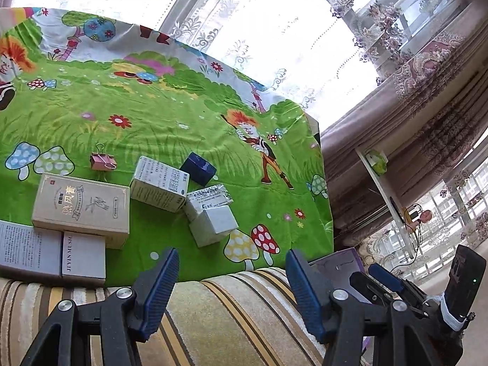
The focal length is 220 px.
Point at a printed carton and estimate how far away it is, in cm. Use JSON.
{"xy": [159, 188], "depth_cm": 24.4}
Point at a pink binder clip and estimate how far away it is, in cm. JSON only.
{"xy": [104, 161], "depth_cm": 23.3}
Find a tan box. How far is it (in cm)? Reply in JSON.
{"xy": [81, 209], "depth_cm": 16.2}
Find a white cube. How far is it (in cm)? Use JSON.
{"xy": [213, 225], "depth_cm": 25.2}
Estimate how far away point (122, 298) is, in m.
0.071
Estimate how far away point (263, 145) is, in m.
0.554
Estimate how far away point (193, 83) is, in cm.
52.7
